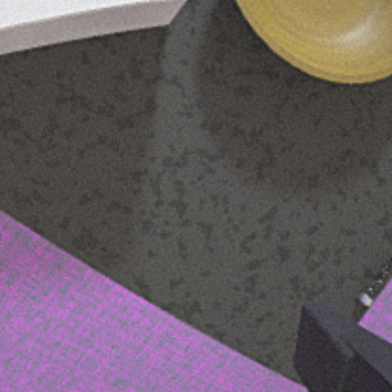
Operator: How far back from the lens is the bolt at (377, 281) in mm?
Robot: 209 mm, roughly.
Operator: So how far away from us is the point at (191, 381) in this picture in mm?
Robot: The point at (191, 381) sits about 210 mm away.
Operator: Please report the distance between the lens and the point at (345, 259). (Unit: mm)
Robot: Its depth is about 208 mm.
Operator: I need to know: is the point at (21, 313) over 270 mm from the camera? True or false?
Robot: False
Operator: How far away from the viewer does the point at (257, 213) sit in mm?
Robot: Maybe 195 mm.
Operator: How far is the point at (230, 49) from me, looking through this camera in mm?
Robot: Roughly 178 mm from the viewpoint.
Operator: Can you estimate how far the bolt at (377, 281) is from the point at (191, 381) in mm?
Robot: Just about 102 mm.
